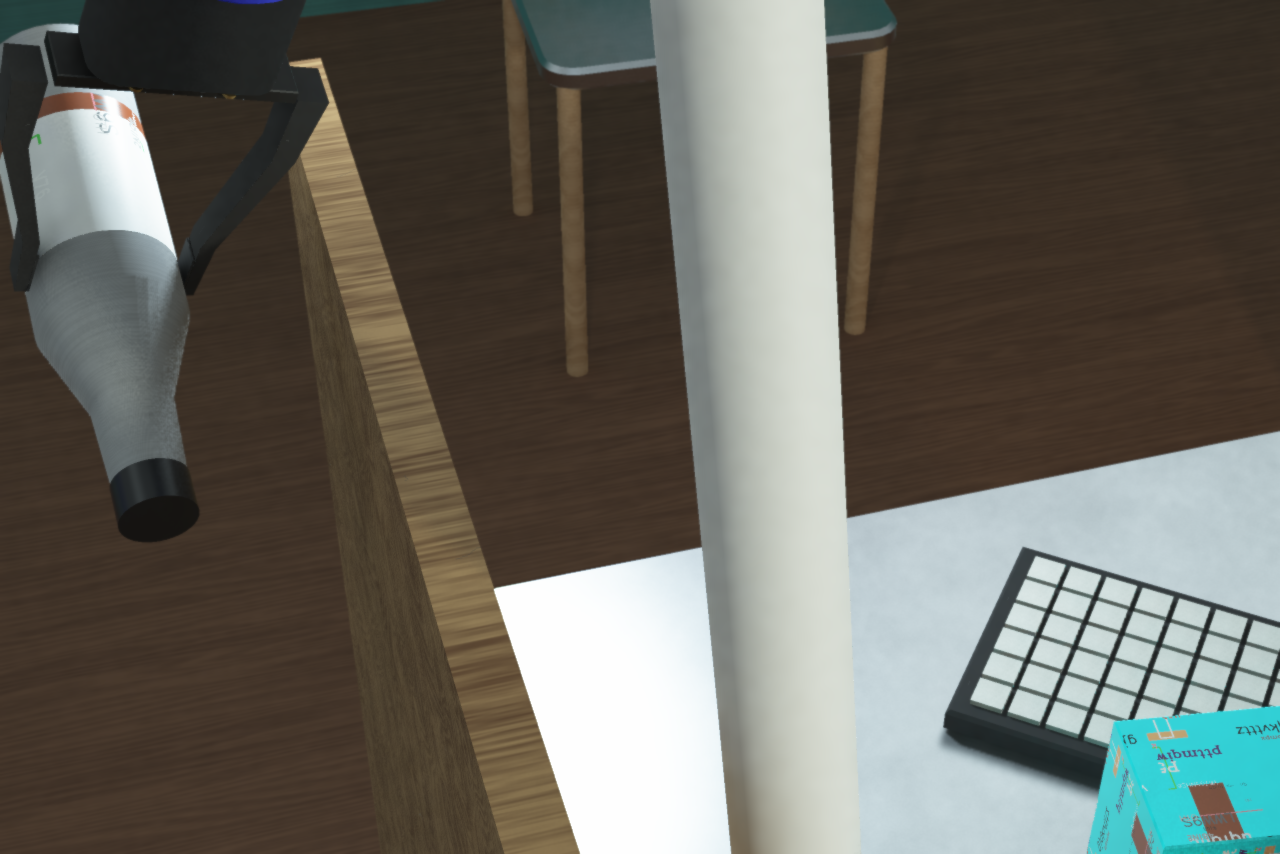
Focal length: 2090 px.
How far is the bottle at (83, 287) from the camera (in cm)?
80.1
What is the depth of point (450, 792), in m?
0.700
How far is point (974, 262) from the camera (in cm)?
292.6
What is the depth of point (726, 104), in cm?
47.2
